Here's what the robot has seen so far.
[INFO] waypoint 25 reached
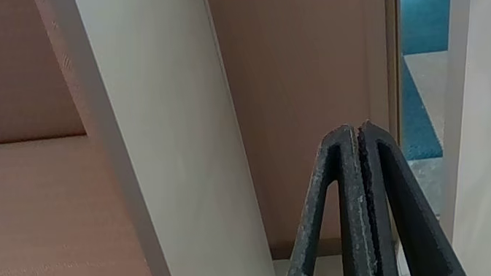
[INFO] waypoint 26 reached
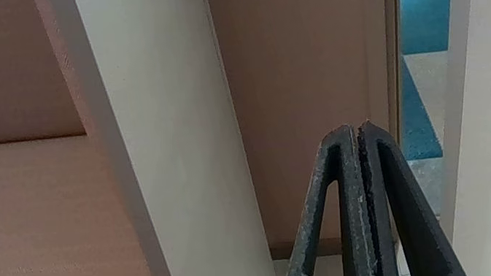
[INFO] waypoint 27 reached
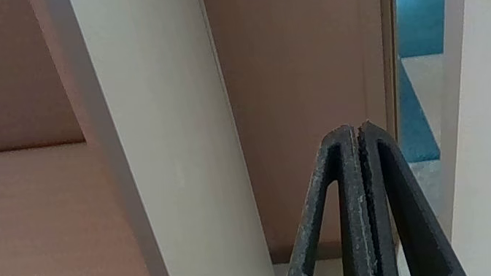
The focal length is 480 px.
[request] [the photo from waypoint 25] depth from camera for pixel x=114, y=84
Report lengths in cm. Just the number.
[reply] 41.4
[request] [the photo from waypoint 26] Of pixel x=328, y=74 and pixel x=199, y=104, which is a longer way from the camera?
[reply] pixel x=328, y=74
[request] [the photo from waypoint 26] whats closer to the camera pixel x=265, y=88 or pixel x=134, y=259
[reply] pixel x=134, y=259
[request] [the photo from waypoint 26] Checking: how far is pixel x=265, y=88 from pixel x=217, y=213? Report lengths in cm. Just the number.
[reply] 32.1
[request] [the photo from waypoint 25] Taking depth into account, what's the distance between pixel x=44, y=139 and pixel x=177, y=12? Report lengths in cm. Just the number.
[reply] 39.1
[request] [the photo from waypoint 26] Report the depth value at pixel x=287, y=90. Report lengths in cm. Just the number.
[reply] 91.0
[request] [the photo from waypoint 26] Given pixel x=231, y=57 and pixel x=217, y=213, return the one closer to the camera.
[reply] pixel x=217, y=213
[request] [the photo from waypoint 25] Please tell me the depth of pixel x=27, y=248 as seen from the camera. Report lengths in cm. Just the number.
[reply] 61.0
